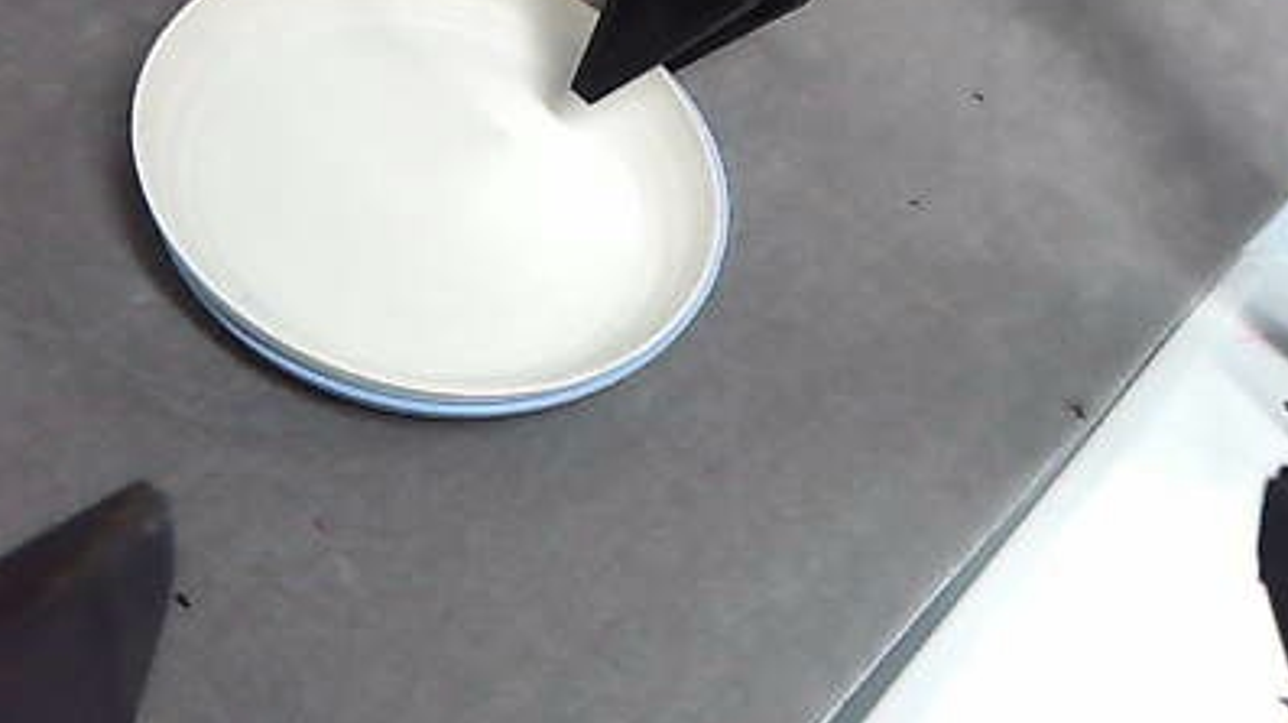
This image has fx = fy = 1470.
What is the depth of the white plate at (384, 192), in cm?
51.2
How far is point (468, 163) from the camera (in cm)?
53.9
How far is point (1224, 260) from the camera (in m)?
0.64
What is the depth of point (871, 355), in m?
0.55
